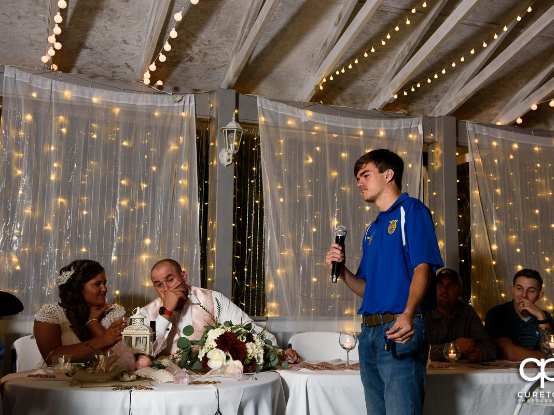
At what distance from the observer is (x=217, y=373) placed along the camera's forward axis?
242 centimetres

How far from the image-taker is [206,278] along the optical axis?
4.65 meters

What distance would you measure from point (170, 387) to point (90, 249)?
2324 mm

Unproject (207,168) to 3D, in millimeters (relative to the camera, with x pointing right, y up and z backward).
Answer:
(-619, 345, -4907)

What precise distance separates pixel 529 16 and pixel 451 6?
0.71 m

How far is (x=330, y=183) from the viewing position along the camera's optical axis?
16.1ft

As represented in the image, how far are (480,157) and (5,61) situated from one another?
14.0ft

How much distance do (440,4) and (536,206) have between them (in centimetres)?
229

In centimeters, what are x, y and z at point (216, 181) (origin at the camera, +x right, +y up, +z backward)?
(-50, 21, -456)

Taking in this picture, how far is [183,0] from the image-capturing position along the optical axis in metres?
4.11

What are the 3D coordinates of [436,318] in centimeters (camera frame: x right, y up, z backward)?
(114, -79, -399)

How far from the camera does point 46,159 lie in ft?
13.7

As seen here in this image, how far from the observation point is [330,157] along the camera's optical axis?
4.96 meters

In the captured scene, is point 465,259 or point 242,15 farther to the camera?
point 465,259

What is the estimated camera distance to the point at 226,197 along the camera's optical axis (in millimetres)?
4543

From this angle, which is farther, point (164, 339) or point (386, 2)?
point (386, 2)

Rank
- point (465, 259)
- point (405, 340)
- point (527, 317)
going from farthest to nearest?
point (465, 259) > point (527, 317) > point (405, 340)

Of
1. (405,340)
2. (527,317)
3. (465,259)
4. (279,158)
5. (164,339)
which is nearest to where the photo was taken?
(405,340)

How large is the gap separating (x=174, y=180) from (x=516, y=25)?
10.6ft

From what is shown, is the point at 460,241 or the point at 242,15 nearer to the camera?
the point at 242,15

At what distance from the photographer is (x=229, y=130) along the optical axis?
14.4 ft

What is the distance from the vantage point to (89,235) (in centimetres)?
421

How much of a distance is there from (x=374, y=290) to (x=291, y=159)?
2.65 m
